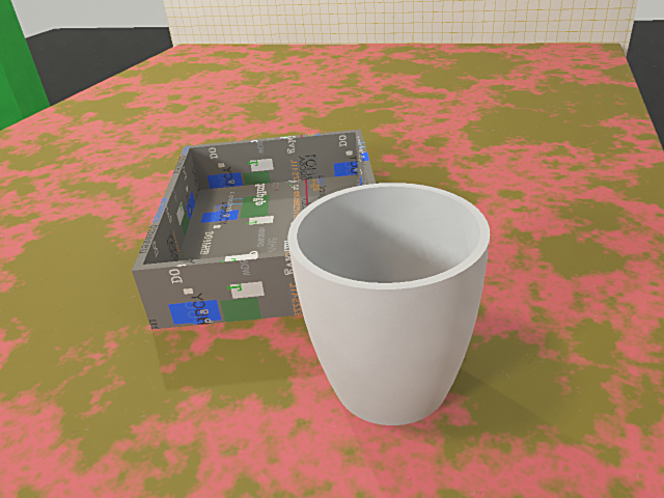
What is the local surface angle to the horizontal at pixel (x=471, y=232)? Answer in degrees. 89
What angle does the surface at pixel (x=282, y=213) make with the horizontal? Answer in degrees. 0
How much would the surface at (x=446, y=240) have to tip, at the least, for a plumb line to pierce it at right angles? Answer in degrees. 87
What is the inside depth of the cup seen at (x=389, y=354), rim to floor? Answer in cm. 8.6
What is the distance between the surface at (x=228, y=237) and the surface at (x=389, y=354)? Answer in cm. 21.2
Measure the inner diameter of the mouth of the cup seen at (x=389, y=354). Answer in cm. 7.5
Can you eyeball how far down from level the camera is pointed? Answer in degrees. 33
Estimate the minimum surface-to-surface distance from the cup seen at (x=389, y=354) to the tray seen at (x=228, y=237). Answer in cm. 1.9
